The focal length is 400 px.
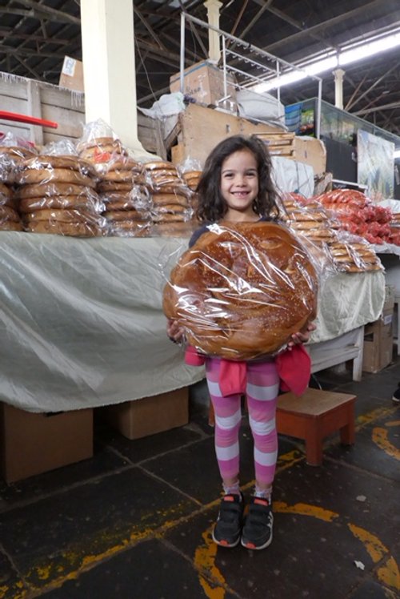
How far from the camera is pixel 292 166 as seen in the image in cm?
418

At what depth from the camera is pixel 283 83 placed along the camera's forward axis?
7566 mm

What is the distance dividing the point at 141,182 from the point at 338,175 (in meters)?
5.24

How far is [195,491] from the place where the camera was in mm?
1684

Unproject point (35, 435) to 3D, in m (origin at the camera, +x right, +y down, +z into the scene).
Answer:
(-0.72, 0.59, 1.77)

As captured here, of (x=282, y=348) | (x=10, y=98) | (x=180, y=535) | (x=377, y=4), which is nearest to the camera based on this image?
(x=282, y=348)

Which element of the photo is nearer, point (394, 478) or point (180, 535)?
point (180, 535)

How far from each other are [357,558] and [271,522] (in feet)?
0.92

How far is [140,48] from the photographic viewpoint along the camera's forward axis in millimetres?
6711

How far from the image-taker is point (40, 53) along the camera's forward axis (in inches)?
272

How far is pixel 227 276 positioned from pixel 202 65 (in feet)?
12.9

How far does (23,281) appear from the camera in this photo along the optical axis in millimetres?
1572

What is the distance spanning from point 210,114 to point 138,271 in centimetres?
237

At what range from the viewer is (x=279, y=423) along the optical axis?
6.39ft

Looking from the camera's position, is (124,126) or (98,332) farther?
(124,126)

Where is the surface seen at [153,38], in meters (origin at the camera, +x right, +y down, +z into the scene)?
(-0.77, -4.30, 6.66)

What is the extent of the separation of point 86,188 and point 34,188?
217mm

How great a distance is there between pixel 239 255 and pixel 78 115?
8.91ft

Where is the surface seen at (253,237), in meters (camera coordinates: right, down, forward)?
(0.16, -0.18, 1.19)

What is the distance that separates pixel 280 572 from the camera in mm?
1236

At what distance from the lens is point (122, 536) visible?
1.41m

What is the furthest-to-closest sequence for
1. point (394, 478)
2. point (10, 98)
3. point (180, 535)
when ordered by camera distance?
point (10, 98) > point (394, 478) > point (180, 535)

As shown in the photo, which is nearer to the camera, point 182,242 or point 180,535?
point 180,535
